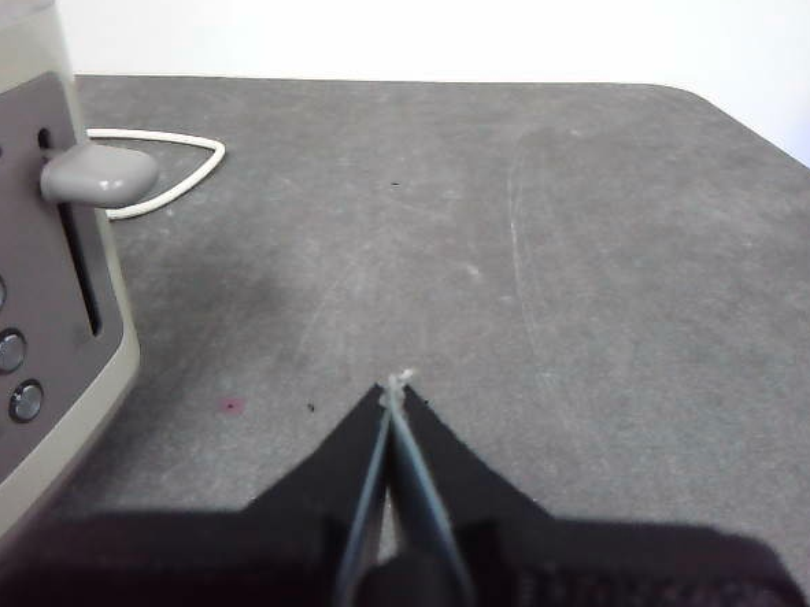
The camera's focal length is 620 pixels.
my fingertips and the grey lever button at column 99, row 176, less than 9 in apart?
yes
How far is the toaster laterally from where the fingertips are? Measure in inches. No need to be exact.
5 in to the left or so.
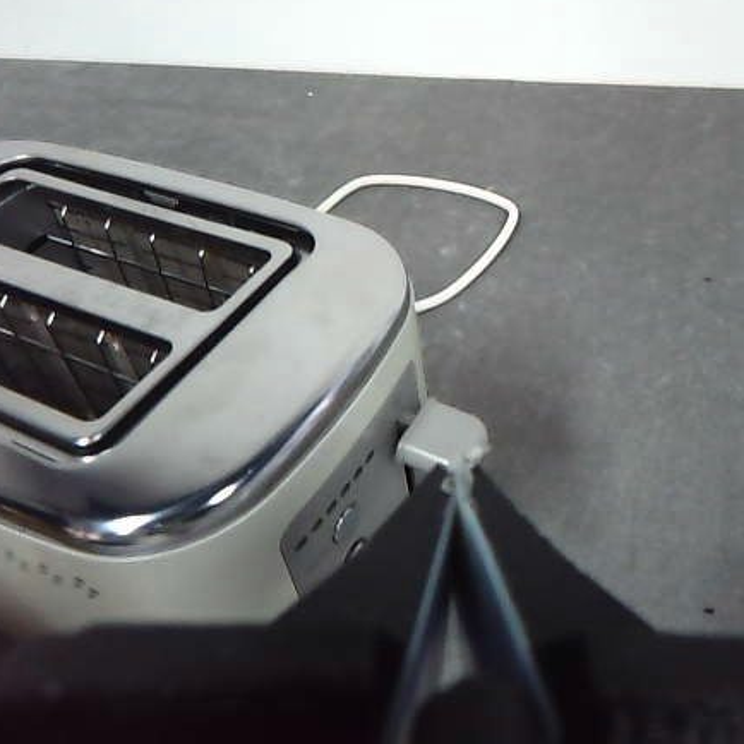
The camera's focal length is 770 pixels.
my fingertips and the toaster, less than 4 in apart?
no
